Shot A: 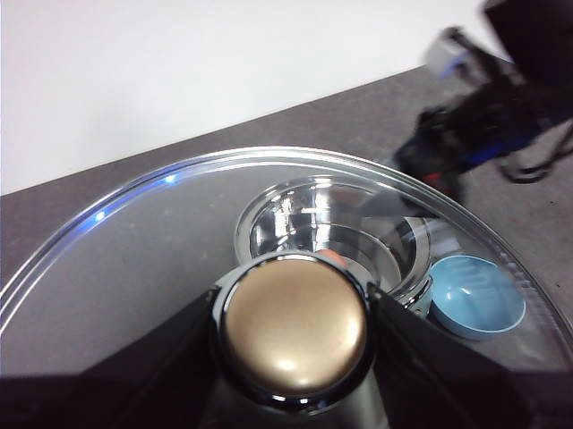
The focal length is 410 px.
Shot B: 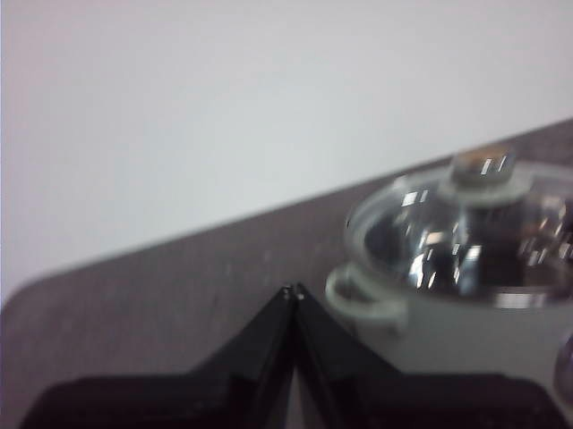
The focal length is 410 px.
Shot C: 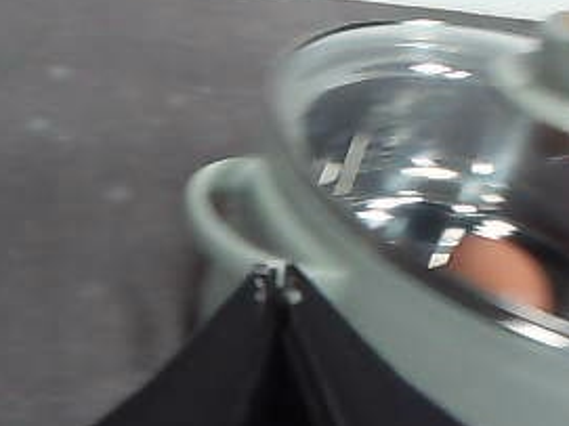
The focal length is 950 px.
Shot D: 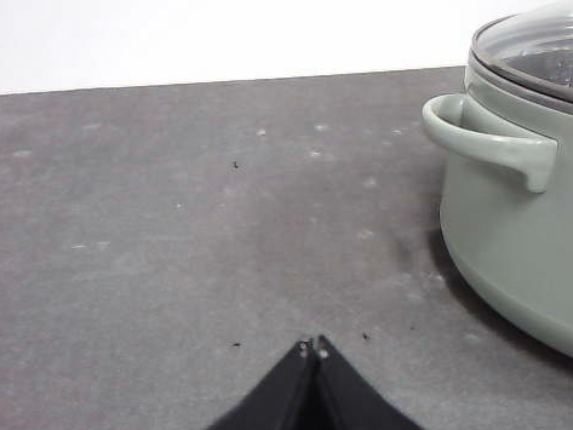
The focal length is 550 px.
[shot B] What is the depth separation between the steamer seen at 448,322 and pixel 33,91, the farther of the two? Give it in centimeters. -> 38.7 cm.
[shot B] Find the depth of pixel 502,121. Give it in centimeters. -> 92.6 cm.
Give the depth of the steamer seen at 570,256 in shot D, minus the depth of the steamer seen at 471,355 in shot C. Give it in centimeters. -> -6.2 cm.
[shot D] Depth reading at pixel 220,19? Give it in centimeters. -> 73.1 cm.
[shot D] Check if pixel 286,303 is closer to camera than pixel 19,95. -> Yep.
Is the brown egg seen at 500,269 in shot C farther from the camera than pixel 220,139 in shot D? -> Nope.
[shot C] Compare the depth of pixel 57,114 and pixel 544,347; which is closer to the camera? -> Pixel 544,347.
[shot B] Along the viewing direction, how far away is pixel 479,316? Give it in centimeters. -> 25.4 cm.
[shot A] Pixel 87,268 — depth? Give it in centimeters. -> 17.7 cm.
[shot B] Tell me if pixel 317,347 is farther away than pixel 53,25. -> Nope.
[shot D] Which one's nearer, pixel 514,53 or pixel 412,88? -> Pixel 514,53.
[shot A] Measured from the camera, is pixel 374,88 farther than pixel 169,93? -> Yep.
